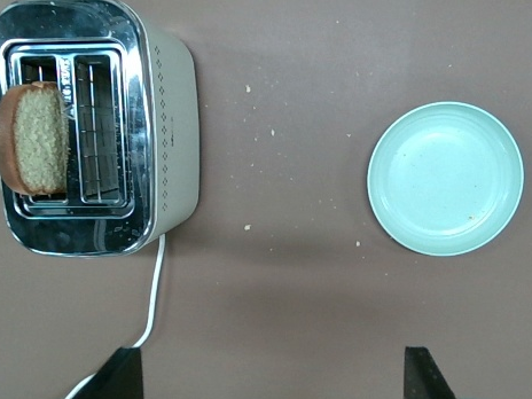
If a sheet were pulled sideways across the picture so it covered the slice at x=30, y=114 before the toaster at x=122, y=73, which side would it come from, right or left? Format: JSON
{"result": "left"}

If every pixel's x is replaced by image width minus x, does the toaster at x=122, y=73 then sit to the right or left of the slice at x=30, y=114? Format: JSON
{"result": "left"}

